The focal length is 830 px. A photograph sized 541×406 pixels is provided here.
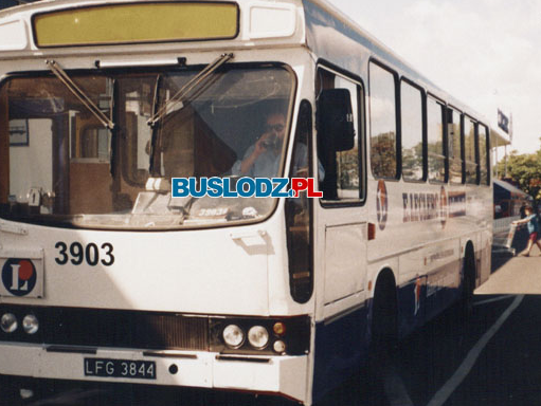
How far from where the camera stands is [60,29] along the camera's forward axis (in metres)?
5.72

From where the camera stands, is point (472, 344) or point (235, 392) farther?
point (472, 344)

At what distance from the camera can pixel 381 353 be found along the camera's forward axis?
7294mm

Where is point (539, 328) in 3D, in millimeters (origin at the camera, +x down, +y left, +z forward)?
(1648, -3535, 11017)

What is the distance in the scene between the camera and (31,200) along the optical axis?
578 cm

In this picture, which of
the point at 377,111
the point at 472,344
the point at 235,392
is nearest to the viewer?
the point at 235,392

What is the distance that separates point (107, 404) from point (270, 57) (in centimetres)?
333

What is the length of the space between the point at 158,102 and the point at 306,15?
1.12 meters

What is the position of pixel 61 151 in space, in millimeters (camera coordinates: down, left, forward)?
(-357, 1450, 5710)

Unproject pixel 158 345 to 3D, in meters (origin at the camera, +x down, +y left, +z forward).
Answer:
(0.92, 0.73, 5.36)

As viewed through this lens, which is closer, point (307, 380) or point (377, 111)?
point (307, 380)

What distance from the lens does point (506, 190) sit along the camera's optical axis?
180 feet

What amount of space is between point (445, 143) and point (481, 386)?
3.71 metres

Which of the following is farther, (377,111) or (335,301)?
(377,111)

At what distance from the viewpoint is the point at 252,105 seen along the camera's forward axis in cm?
533

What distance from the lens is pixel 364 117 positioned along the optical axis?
267 inches

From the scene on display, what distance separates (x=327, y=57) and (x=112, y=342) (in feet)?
8.00

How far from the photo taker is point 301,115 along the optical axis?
17.4 feet

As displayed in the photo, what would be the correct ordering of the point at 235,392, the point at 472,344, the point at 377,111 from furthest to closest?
the point at 472,344 → the point at 377,111 → the point at 235,392

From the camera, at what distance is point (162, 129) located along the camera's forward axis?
17.7ft

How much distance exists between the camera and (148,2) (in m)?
5.56

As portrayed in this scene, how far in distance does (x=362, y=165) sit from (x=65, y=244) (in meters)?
2.47

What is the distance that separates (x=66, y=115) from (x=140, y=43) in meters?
0.73
